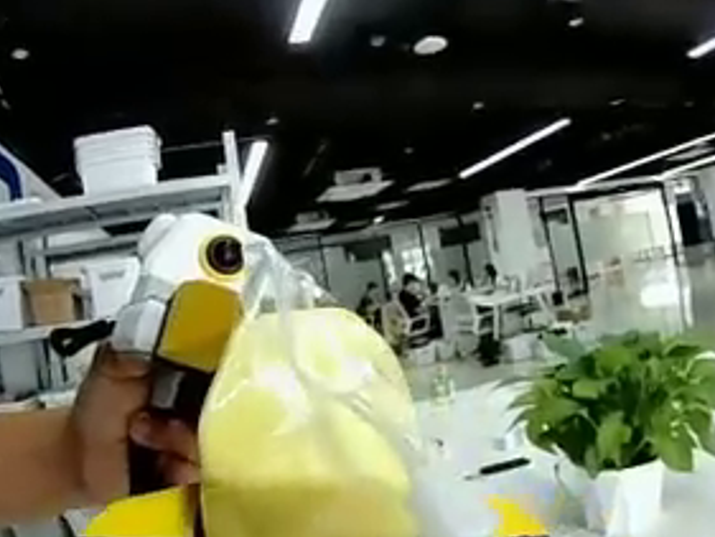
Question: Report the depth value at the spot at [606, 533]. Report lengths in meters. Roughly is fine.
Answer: 0.72 meters

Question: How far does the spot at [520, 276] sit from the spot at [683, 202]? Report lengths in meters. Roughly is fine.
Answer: 2.25 meters

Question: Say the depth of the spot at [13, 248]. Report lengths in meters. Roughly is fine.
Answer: 2.88 meters

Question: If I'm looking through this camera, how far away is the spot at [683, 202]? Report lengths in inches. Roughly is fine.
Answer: 216 inches

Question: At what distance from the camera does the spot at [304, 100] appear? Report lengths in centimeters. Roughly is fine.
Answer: 405 centimeters

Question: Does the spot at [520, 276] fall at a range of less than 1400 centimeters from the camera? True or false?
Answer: true

